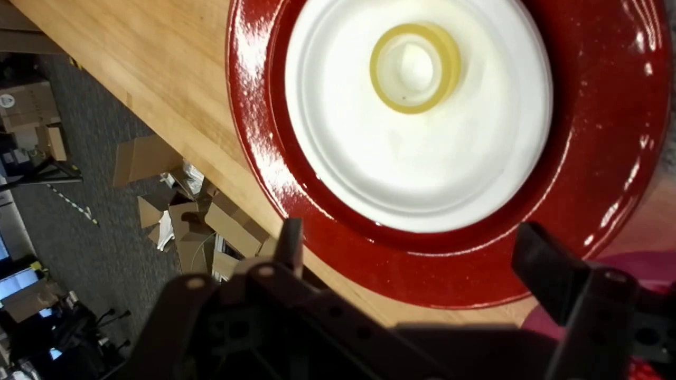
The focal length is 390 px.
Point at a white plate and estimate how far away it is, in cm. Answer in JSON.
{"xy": [425, 169], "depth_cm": 24.5}
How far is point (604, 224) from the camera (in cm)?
18.3
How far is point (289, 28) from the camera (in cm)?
26.7
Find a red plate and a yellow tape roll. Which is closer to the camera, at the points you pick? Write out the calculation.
Red plate: pixel (444, 269), depth ≈ 25.7 cm
Yellow tape roll: pixel (435, 36), depth ≈ 20.7 cm
Compare the depths: 20.7 < 25.7
Answer: yellow tape roll
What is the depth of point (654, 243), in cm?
18.5
